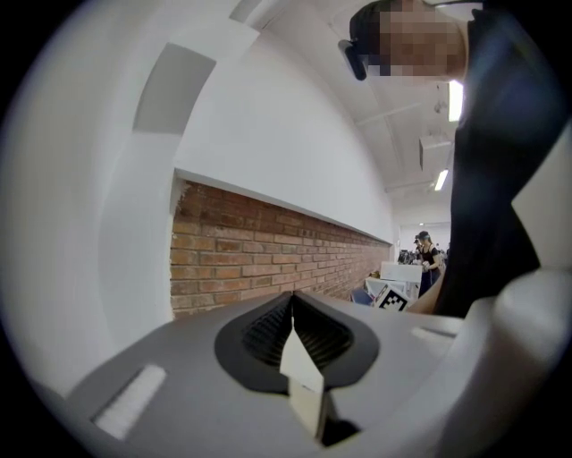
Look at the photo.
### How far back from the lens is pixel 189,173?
approx. 34.7 cm

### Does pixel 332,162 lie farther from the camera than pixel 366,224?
nope

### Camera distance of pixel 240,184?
approx. 45.2 cm

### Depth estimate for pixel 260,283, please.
approx. 64.7 cm

